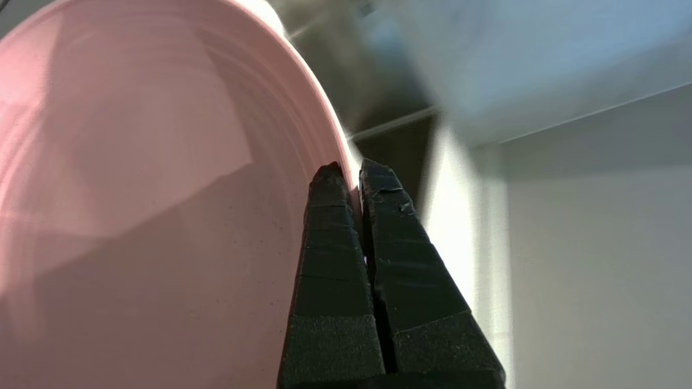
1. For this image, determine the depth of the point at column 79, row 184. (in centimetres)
19.4
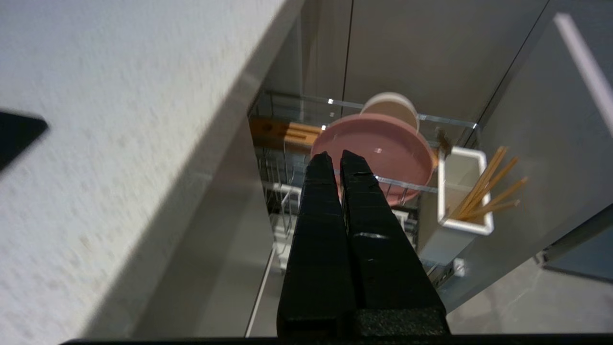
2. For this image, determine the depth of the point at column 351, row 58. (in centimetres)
65.2
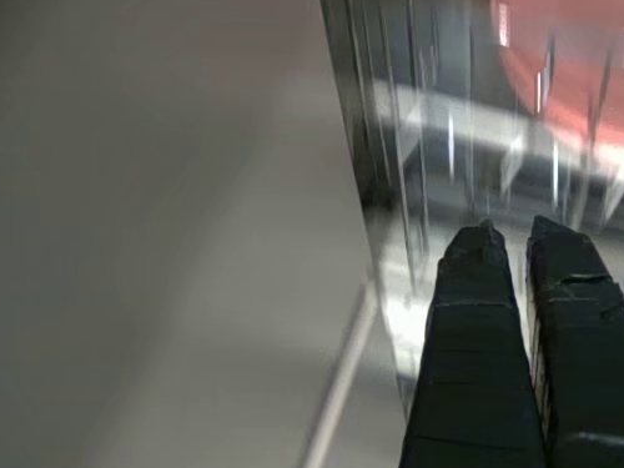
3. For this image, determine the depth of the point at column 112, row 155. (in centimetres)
24.0
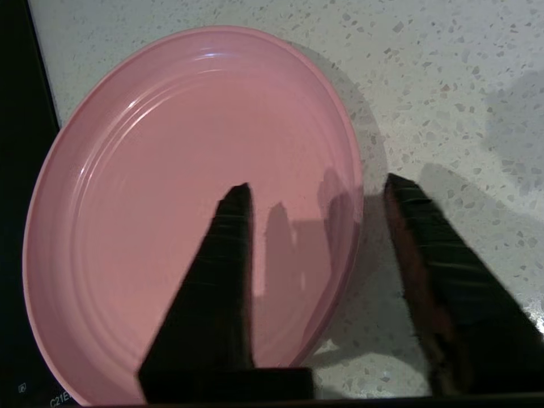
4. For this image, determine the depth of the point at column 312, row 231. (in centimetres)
17.7
